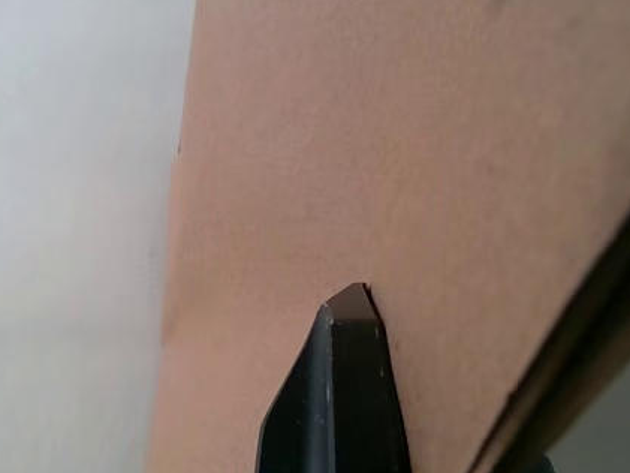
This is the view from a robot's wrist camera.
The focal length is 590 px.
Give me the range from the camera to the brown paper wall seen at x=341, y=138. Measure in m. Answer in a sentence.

The brown paper wall seen at x=341, y=138 is at a depth of 0.110 meters.

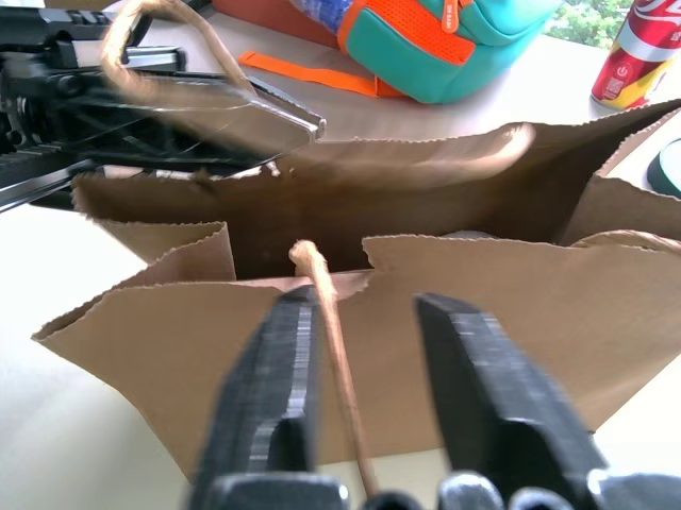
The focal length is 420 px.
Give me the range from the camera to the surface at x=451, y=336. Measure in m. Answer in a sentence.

The surface at x=451, y=336 is at a depth of 0.076 meters.

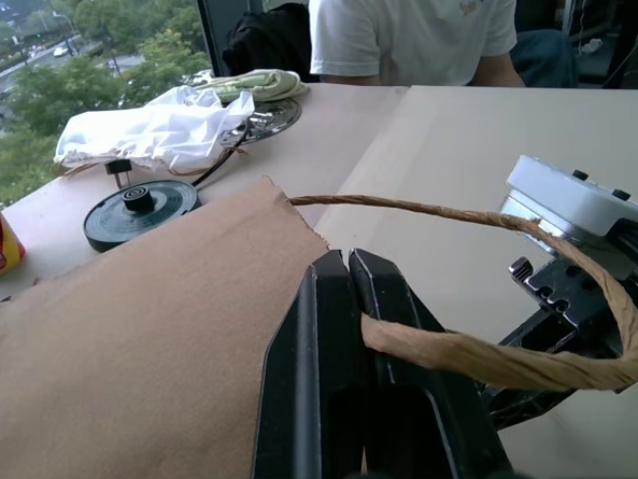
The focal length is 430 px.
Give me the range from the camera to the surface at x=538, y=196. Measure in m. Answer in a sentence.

The surface at x=538, y=196 is at a depth of 0.149 meters.

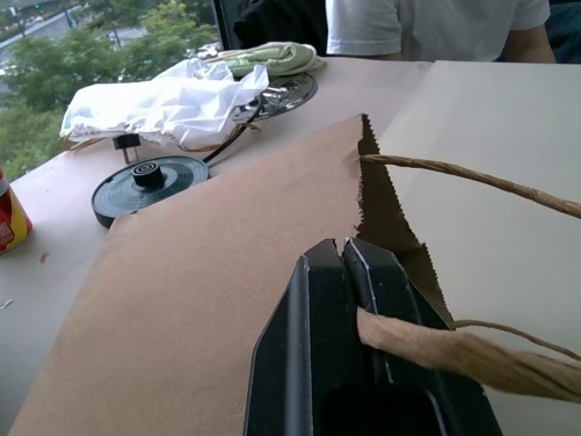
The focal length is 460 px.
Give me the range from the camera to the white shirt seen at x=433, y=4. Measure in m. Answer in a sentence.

The white shirt seen at x=433, y=4 is at a depth of 0.845 meters.

